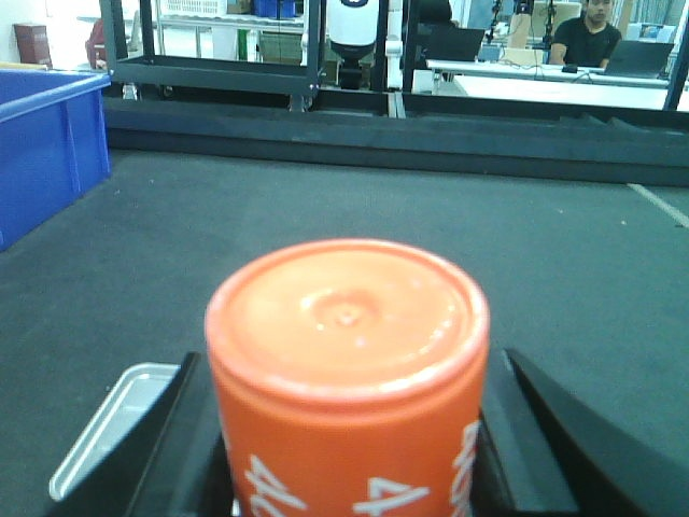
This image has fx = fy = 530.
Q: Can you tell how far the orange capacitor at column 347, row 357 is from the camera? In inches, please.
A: approx. 2.9 in
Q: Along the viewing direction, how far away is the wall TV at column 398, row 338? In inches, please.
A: I can't spot any wall TV.
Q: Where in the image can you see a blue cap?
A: There isn't a blue cap in this view.
